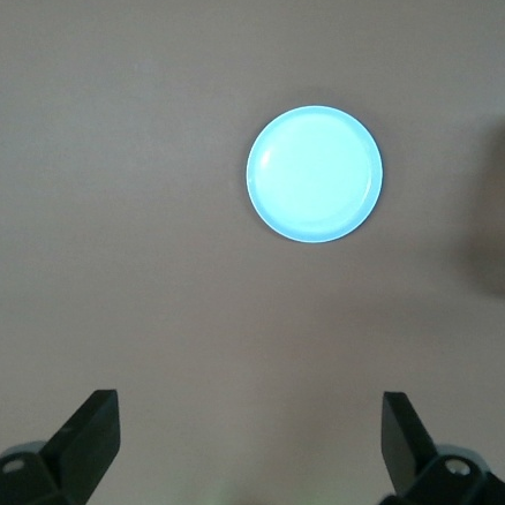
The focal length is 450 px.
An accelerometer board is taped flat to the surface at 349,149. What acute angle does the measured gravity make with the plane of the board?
approximately 83°

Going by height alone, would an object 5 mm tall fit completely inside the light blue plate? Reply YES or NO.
YES

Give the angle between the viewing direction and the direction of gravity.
approximately 11°

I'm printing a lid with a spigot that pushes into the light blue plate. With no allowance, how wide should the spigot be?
approximately 169 mm

